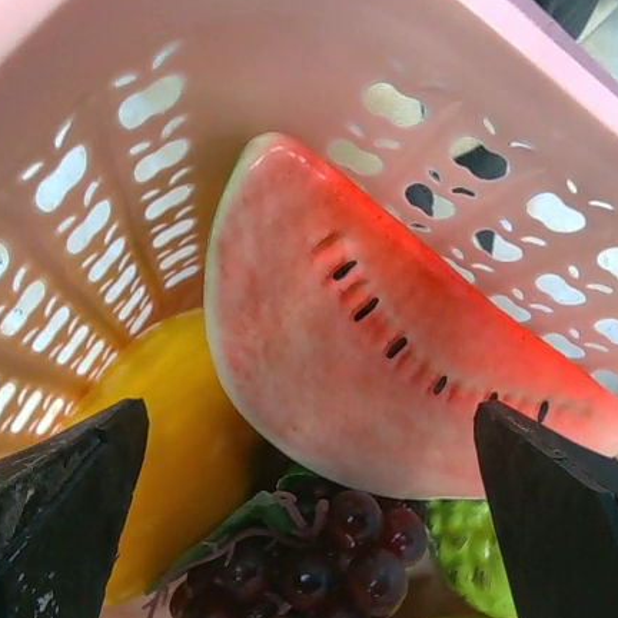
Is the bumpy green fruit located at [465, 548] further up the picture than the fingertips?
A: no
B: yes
A
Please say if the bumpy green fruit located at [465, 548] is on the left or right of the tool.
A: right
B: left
A
